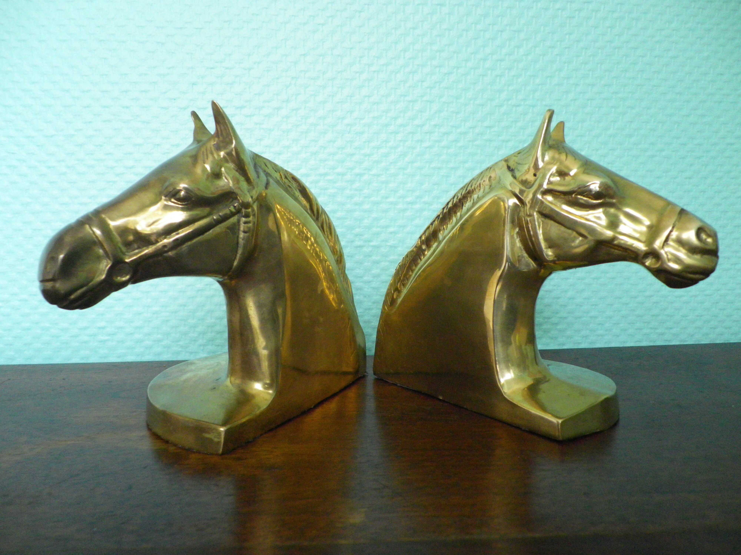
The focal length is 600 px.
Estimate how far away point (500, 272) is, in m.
0.303
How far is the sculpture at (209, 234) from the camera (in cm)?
33.2
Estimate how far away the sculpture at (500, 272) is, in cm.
35.1
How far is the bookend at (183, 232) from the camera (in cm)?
33.2
